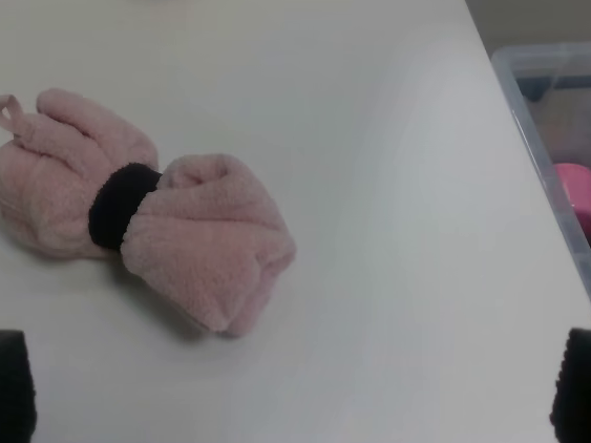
The distance from the camera to the spot at pixel [450, 121] is 0.480 m.
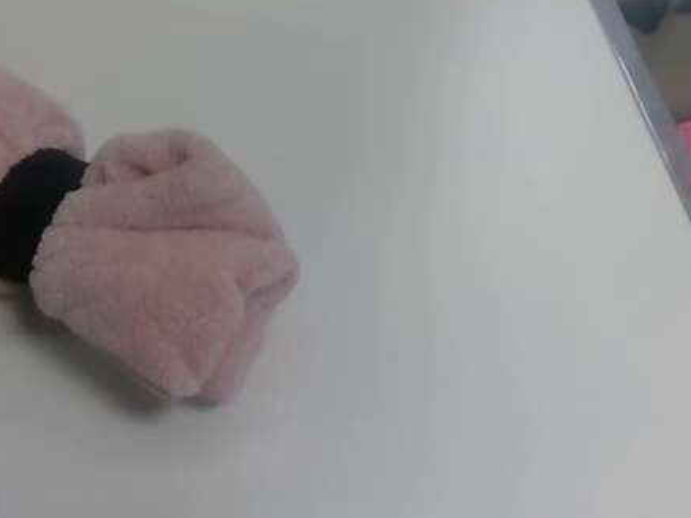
The distance from the camera to the spot at pixel [500, 37] is 0.495 m.
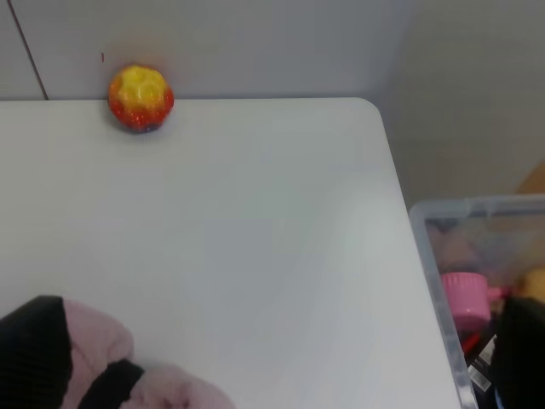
The distance from the camera to the spot at pixel [325, 328] is 0.453 m.
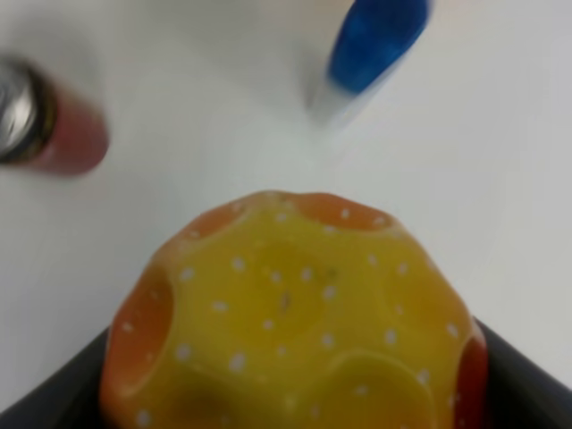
The distance from the camera to the spot at pixel [100, 121] is 0.359 m.
